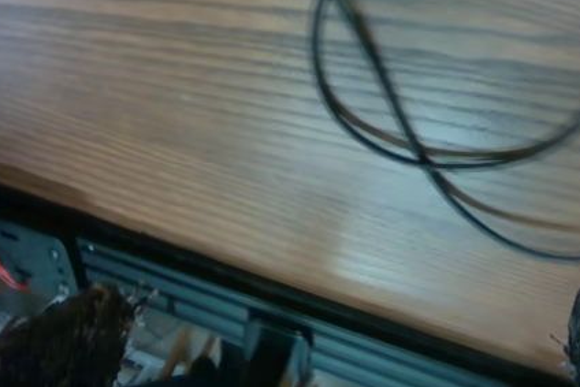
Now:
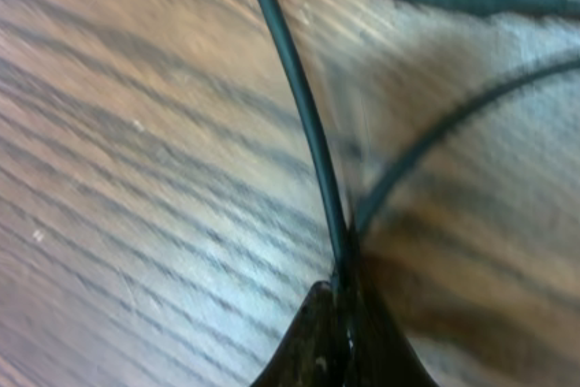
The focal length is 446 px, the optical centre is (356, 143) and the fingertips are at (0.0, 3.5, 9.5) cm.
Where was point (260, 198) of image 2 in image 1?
[273, 35]
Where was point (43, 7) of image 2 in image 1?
out of view
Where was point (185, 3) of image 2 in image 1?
out of view
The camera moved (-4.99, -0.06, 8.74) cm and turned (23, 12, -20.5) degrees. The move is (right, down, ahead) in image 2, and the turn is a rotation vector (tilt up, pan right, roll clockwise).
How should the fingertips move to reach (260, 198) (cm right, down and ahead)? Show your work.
Same point in image 1: (273, 35)
Lens distortion: small
With the camera's turn undone = (273, 35) rotated by (-23, -12, 20.5) degrees = (189, 172)
Shift in x = 189 - 260 = -71 px
Pixels from centre = 189 - 356 = -167 px
Depth = (focal length · move right - pixels from centre · move ahead) / shift = (446 · (-4.99) - (-167) · 8.74) / (-71) = (-2225.54 - (-1459.58)) / (-71) = -765.96 / (-71) = 10.8 cm
Right of the camera = (x - centre x) · depth / focal length = (260 - 356) · 10.8 / 446 = -2.3 cm
Down from the camera = (y - centre y) · depth / focal length = (198 - 143) · 10.8 / 446 = 1.3 cm
Offset = (right, down, depth) - fingertips = (-2.3, 1.3, 10.8) - (0.0, 3.5, 9.5) = (-2.3, -2.2, 1.3) cm
Would closing now pinch that exact spot? no
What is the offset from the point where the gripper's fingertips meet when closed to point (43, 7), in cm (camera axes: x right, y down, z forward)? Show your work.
Same point in image 1: out of view, so can't triangulate
Depth by eye ≈ 11.6 cm
Right of the camera ≈ -8.3 cm
Down from the camera ≈ -3.6 cm
Offset = (right, down, depth) - fingertips = (-8.3, -3.6, 11.6) - (0.0, 3.5, 9.5) = (-8.3, -7.1, 2.1) cm
Would closing now pinch that exact spot? no
